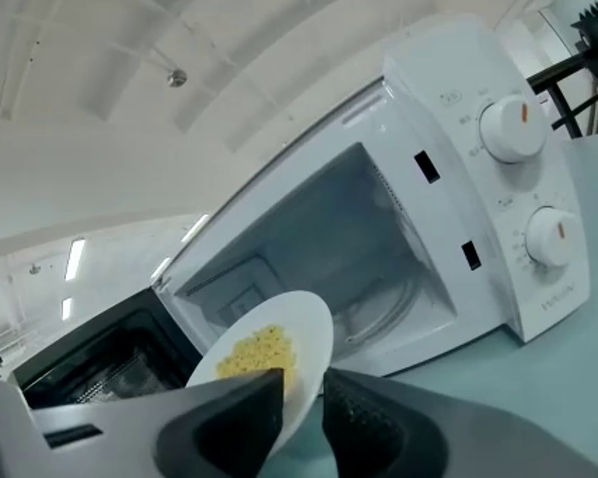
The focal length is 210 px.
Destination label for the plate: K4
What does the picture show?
A gripper holds a white plate of yellow food in front of an open white microwave.

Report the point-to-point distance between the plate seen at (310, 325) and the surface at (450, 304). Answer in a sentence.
A straight line from the plate seen at (310, 325) to the surface at (450, 304) would be 144 mm long.

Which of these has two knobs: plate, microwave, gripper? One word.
Microwave

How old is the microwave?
I can't tell the microwave's age from the photo.

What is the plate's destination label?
The plate's destination label is K4.

